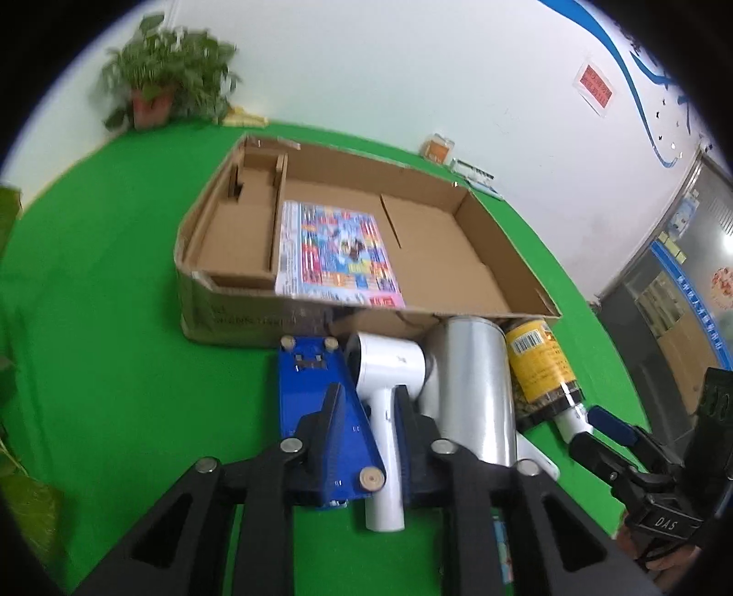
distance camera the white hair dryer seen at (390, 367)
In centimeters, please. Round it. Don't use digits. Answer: Twenty-one centimetres
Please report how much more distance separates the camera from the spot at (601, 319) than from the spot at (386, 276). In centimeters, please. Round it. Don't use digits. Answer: One hundred sixty-nine centimetres
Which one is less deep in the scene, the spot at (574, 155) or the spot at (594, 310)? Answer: The spot at (574, 155)
